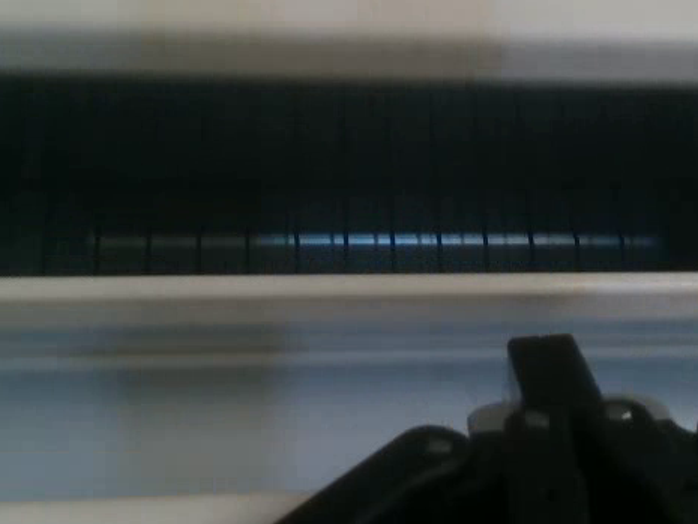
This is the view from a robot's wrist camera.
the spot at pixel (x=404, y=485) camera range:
118 mm
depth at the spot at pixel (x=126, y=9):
175 mm
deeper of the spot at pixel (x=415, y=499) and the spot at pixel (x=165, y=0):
the spot at pixel (x=165, y=0)
